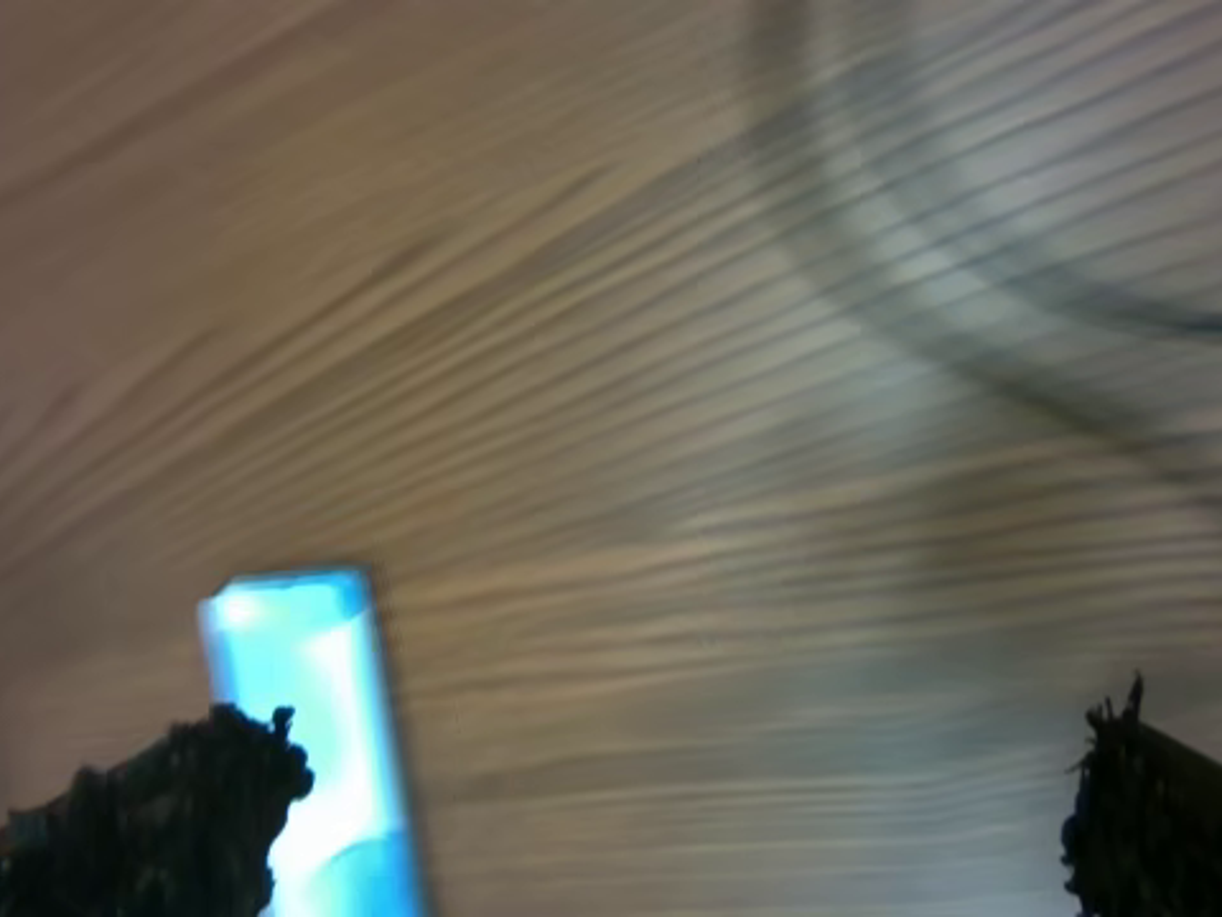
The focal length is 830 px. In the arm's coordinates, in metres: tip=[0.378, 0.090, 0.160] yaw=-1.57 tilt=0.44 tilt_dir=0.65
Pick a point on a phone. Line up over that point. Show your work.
Phone: pixel (286, 622)
Going straight down, the gripper lands at: (844, 525)
Offset right in the picture: about -0.210 m
Offset up in the picture: about -0.049 m
Picture right, in the arm's axes = (cos(yaw), sin(yaw)) = (cos(-1.57), sin(-1.57)) = (0.001, -1.000)
Picture up, in the arm's axes = (-sin(yaw), cos(yaw)) = (1.000, 0.001)
Move = offset right * picture right + offset up * picture up = -0.210 * (0.001, -1.000) + (-0.049) * (1.000, 0.001) = (-0.049, 0.210) m
Target = tip + move = (0.378, 0.090) + (-0.049, 0.210) = (0.329, 0.300) m
Length of the move = sqrt((-0.049)^2 + 0.210^2) = 0.216 m
Lined up already (within 0.02 m)? 0.216 >= 0.02, so no
